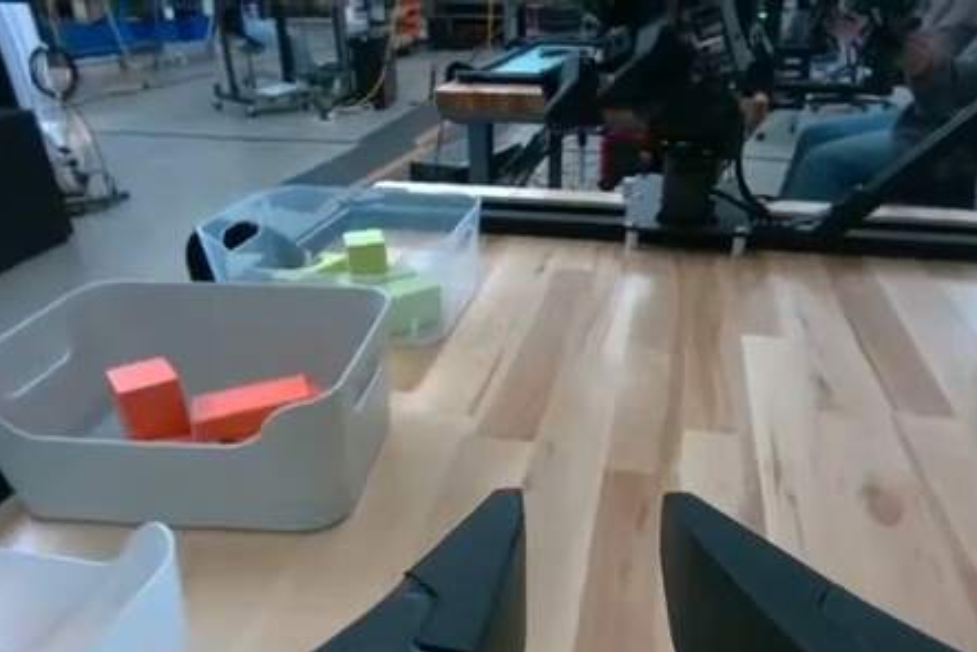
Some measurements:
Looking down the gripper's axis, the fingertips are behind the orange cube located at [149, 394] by 24.6 cm.
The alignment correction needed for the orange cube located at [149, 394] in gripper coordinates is 21.5 cm left and 6.4 cm down.
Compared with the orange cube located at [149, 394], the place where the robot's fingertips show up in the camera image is lower.
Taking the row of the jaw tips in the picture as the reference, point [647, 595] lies below it.
